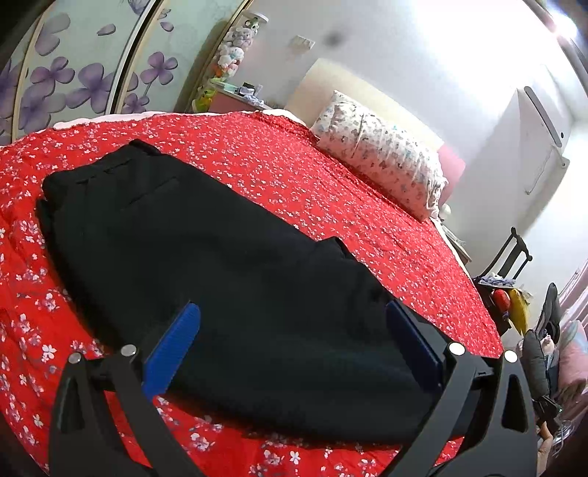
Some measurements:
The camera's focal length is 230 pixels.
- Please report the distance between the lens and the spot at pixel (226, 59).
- It's about 1.35 metres away.
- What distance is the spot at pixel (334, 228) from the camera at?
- Around 0.46 metres.
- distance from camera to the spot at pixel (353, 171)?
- Estimated at 1.05 metres.
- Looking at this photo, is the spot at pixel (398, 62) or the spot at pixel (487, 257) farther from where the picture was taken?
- The spot at pixel (487, 257) is more distant.
